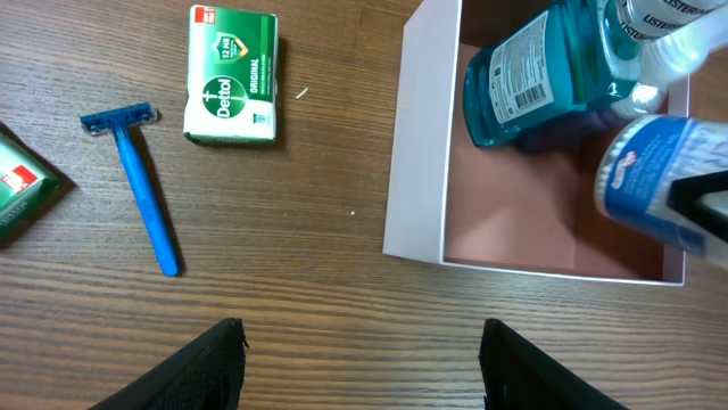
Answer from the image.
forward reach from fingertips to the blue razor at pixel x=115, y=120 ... 0.160 metres
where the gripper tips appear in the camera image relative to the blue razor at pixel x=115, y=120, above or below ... below
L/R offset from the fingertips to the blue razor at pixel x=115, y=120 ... 0.157 metres left
